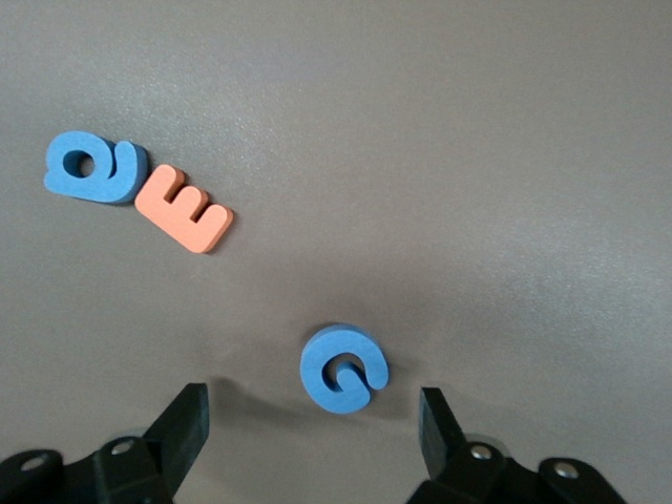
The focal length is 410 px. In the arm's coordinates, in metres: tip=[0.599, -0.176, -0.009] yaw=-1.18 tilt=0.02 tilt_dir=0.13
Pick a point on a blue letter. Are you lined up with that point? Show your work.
Blue letter: pixel (344, 366)
Where the gripper would land: (313, 410)
Error right in the image ~ 0.013 m
Error up in the image ~ 0.022 m
Image right, in the arm's axes = (cos(yaw), sin(yaw)) = (cos(-1.18), sin(-1.18)) = (0.381, -0.925)
Image up, in the arm's axes = (-sin(yaw), cos(yaw)) = (0.925, 0.381)
Move = error right * image right + error up * image up = 0.013 * (0.381, -0.925) + 0.022 * (0.925, 0.381) = (0.025, -0.004) m
Goal = tip + move = (0.599, -0.176) + (0.025, -0.004) = (0.624, -0.180) m
Length of the move = sqrt(0.025**2 + (-0.004)**2) = 0.025 m
Lined up (within 0.02 m)? 0.025 >= 0.02, so no
